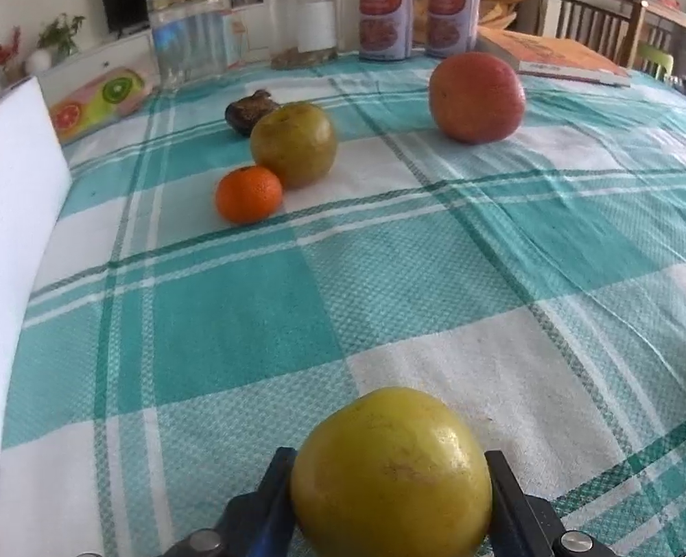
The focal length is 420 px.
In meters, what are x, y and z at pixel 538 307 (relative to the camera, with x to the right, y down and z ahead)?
(0.082, 0.010, 0.166)

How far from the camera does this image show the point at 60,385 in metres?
0.151

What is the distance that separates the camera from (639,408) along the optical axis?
0.415 feet

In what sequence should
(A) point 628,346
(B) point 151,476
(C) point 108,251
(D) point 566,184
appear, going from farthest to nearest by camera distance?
(D) point 566,184 > (C) point 108,251 > (A) point 628,346 > (B) point 151,476

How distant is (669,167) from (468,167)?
0.675ft

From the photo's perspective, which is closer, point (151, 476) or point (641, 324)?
point (151, 476)

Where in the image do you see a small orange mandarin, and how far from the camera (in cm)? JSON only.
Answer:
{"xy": [248, 193], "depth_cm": 20.9}

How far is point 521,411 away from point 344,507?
0.082 meters

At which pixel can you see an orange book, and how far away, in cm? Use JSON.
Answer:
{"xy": [556, 58], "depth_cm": 44.6}

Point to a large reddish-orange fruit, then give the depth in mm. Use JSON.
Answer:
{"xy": [476, 95], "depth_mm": 248}

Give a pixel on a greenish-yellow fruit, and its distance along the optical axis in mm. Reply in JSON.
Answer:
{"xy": [293, 144], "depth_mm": 217}

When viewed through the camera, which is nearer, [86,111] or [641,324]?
[641,324]

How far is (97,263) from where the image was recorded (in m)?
0.210

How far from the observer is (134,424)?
0.137m

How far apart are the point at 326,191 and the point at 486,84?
0.127 meters

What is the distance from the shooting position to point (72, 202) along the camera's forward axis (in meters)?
0.271

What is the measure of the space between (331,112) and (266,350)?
23.7 cm

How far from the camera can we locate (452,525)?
0.075 meters

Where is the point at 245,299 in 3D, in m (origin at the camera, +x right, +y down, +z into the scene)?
(-0.042, 0.008, 0.179)

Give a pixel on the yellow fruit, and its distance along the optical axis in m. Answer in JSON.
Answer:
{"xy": [390, 489], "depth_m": 0.077}

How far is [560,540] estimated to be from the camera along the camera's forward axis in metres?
0.064

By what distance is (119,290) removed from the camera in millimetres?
191
